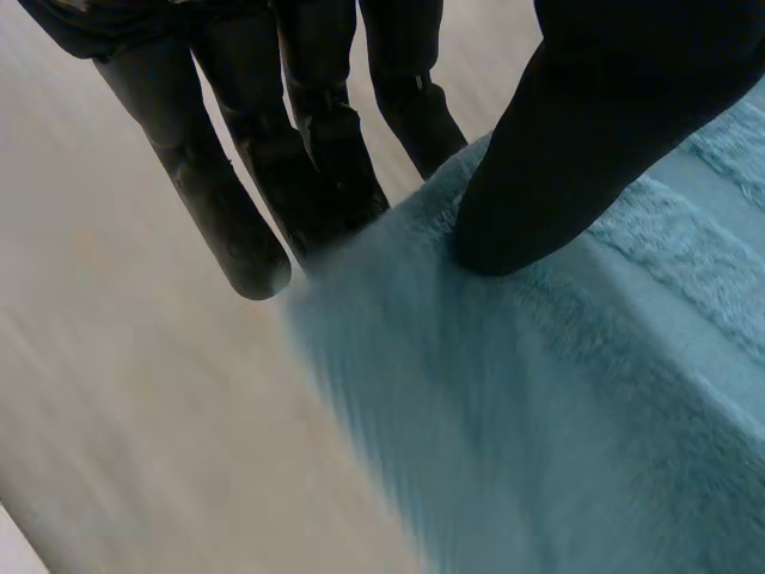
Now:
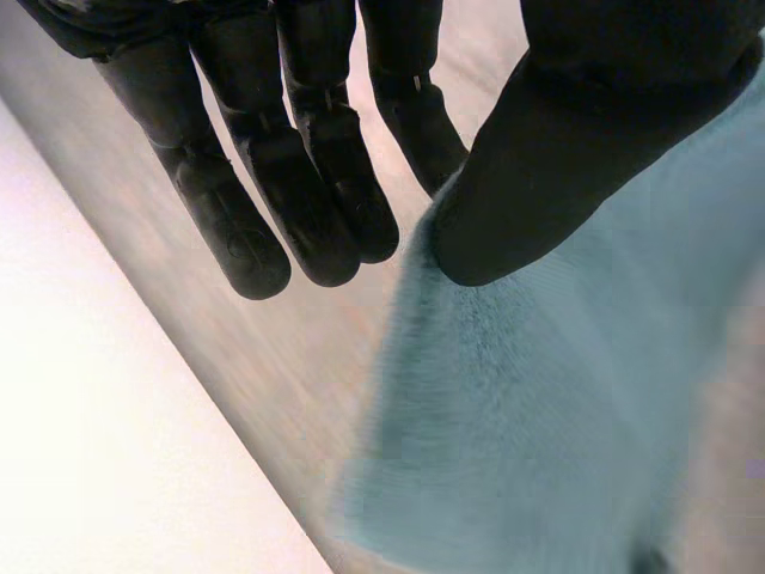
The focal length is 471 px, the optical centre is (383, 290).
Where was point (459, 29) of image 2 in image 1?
out of view
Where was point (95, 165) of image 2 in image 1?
out of view
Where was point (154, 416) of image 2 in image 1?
out of view
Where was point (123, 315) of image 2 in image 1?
out of view
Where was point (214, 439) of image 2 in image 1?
out of view
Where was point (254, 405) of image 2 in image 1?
out of view
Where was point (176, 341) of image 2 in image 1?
out of view
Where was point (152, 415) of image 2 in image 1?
out of view
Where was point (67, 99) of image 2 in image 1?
out of view
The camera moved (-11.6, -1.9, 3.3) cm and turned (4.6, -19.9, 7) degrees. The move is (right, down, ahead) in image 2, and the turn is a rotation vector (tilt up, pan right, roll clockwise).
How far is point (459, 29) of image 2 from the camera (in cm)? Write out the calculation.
Same point in image 1: out of view, so can't triangulate
Depth ≈ 66.1 cm
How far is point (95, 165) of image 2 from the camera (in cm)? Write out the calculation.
Same point in image 1: out of view, so can't triangulate
Depth ≈ 79.9 cm
